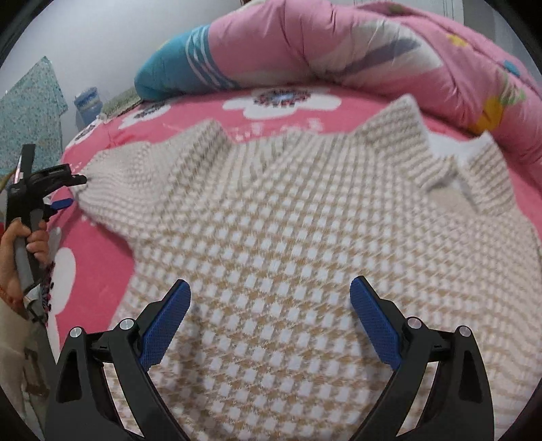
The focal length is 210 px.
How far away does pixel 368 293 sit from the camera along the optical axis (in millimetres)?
92

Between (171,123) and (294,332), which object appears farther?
(171,123)

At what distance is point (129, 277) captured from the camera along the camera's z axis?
0.156 m

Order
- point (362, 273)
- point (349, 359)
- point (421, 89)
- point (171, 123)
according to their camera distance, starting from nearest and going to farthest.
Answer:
point (349, 359) < point (362, 273) < point (421, 89) < point (171, 123)

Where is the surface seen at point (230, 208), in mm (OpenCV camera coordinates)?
(-31, -13, 169)

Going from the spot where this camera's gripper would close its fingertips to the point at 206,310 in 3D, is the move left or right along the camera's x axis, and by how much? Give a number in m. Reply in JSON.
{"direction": "left", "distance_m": 0.042}

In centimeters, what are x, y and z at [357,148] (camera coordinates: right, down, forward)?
(9.9, -8.5, 20.8)

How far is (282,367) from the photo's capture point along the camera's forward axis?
0.327ft

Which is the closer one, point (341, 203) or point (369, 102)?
point (341, 203)

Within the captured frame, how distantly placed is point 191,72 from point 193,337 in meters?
0.596

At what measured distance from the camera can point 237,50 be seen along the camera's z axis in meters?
0.359

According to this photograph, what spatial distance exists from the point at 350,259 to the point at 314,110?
30.5 centimetres

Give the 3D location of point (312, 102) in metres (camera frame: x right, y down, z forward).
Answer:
(0.087, -0.241, 0.357)

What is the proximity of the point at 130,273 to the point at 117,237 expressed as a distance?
0.061m

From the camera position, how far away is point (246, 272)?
0.453ft

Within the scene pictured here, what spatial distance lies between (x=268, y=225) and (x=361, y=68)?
43.5 centimetres

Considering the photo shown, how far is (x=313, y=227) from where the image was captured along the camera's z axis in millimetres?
154

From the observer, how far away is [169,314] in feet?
0.276

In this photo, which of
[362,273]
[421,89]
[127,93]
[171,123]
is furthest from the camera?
[127,93]

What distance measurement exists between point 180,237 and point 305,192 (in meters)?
0.110

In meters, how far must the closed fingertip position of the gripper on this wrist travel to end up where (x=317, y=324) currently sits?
0.040

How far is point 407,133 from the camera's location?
0.190m

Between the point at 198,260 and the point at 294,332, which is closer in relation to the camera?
the point at 294,332

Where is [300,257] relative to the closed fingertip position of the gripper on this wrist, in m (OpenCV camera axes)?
(0.021, -0.014, 0.012)

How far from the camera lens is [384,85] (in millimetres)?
332

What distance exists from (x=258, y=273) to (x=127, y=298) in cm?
10.8

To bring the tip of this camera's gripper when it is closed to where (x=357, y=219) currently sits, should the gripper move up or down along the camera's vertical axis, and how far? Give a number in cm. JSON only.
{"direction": "up", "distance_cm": 4.0}
